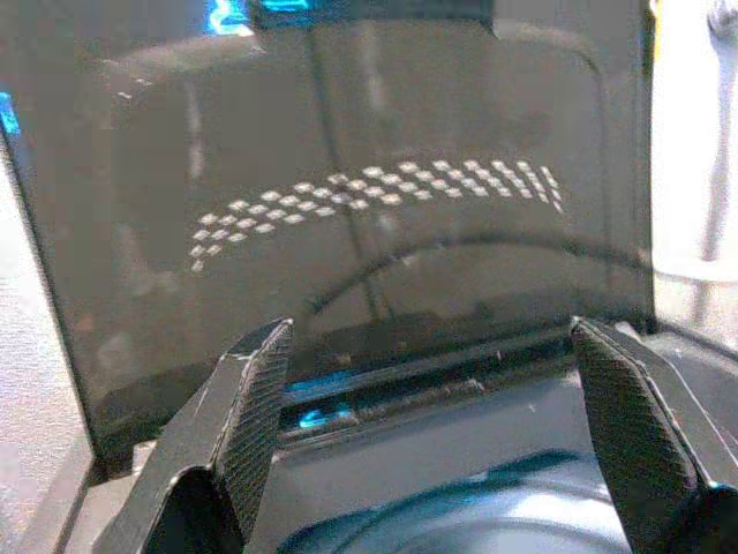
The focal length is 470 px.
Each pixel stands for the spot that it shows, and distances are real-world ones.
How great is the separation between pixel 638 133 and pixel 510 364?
0.199 m

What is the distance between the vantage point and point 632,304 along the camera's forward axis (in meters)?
0.384

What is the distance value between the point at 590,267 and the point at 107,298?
33.8cm

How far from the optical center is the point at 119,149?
254 mm

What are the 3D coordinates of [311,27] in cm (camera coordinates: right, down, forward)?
(-3.4, -14.1, 26.5)

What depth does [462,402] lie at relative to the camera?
0.338 metres

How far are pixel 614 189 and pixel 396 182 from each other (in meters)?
0.176

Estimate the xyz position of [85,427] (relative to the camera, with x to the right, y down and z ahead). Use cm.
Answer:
(-17.9, 9.5, 29.2)

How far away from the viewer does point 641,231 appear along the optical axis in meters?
0.376

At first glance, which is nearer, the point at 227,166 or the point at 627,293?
the point at 227,166

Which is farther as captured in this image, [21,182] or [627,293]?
[627,293]

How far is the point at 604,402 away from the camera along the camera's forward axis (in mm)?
91

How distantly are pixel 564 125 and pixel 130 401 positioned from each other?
13.38 inches

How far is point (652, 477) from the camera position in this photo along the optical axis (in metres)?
0.074

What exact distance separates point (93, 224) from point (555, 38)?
0.311m

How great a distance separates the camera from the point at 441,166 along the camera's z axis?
311mm

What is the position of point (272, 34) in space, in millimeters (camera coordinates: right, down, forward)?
(-56, -134, 261)

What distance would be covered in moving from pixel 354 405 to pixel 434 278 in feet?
0.346

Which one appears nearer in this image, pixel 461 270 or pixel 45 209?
pixel 45 209

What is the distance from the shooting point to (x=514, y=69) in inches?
12.23

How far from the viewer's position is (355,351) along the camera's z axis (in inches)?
12.99
